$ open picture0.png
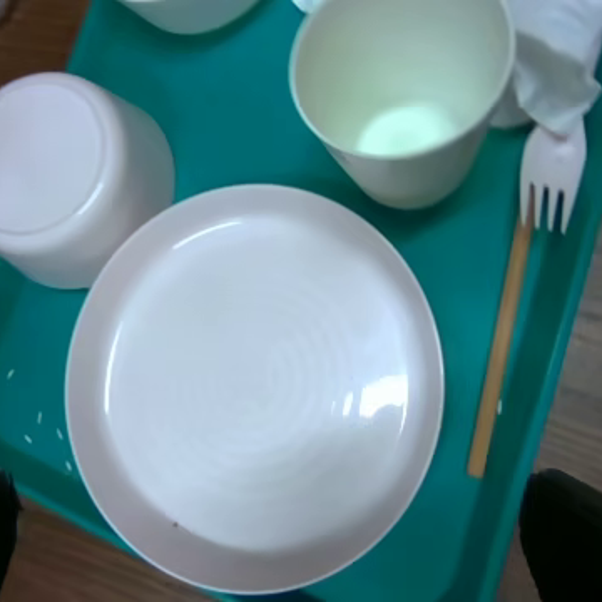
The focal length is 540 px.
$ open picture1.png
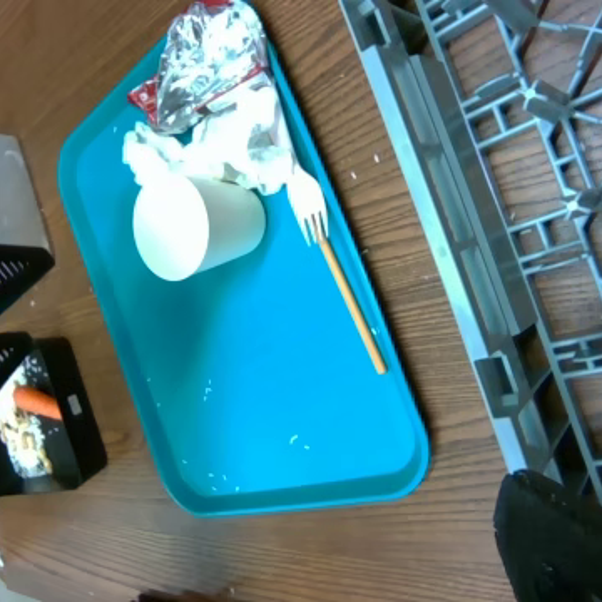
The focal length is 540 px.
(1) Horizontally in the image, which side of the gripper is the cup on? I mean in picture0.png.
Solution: left
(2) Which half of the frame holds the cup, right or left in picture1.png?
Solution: left
